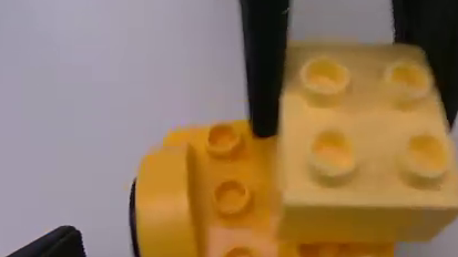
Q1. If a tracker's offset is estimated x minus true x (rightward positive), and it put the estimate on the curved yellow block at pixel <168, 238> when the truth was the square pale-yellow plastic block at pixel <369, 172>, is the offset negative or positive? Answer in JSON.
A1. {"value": "negative"}

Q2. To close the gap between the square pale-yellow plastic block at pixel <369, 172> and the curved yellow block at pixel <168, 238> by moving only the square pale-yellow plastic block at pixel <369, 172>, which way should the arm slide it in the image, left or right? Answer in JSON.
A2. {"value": "left"}

